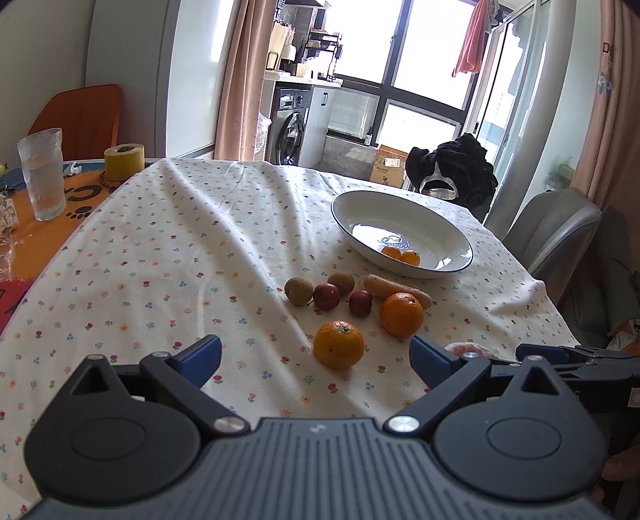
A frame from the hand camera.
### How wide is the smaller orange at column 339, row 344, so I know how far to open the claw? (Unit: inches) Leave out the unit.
1.6

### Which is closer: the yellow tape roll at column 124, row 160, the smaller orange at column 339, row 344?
smaller orange

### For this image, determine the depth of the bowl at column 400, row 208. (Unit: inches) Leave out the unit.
18.4

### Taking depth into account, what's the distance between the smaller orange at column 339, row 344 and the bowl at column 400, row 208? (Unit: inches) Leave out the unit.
12.4

